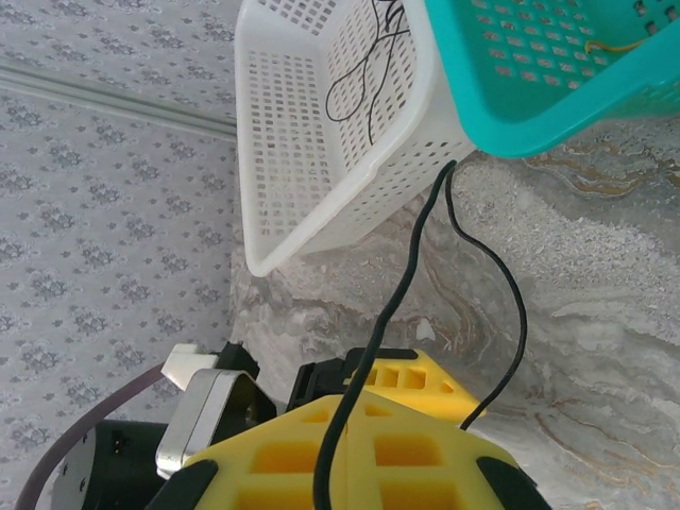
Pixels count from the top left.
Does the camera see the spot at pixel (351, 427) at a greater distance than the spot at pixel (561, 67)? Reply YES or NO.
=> NO
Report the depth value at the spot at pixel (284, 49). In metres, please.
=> 0.504 metres
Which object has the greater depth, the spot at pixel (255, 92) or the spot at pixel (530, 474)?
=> the spot at pixel (255, 92)
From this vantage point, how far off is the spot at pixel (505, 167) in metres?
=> 0.279 metres
